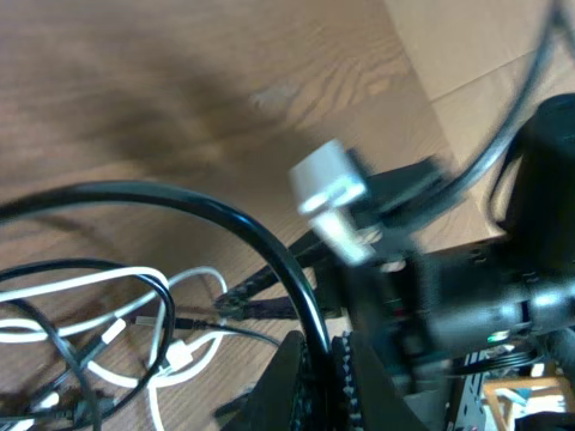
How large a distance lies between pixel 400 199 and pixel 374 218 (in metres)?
0.01

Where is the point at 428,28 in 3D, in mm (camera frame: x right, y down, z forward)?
(283, -377, 754)

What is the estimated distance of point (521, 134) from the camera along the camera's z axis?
0.15 m

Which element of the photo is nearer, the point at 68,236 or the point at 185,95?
the point at 68,236

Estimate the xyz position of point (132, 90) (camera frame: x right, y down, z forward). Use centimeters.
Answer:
(-11.3, -9.2, 29.8)

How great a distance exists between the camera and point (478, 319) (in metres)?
0.17

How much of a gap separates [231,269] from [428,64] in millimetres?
677

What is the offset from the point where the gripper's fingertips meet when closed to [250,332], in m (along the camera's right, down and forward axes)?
(-0.037, 0.057, 0.213)

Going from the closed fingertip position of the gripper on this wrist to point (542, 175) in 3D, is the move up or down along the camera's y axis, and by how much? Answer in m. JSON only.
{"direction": "up", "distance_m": 0.050}

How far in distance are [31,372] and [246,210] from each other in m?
0.18

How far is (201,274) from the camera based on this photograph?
0.964 ft

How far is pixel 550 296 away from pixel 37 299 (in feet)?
0.86

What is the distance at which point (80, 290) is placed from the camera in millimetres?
235

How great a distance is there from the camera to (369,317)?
16.9 centimetres

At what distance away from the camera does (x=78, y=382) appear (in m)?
0.22

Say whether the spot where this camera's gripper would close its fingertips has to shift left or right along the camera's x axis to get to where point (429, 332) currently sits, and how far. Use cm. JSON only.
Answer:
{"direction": "right", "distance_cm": 5.5}

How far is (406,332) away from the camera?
0.542 feet

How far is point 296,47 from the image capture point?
0.48 meters

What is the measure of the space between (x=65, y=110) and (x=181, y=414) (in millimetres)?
206

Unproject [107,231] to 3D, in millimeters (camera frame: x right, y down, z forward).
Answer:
(-112, 10, 255)

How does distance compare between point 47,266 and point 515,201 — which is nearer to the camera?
point 515,201

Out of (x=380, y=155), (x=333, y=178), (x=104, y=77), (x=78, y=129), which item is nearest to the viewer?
(x=333, y=178)

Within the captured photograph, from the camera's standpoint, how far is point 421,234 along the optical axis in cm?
58.6

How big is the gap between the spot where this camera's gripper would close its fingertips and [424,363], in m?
0.09

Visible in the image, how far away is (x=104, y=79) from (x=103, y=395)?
0.21 meters

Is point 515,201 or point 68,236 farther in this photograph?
point 68,236

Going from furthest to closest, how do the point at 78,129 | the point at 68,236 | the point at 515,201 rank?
the point at 78,129 → the point at 68,236 → the point at 515,201
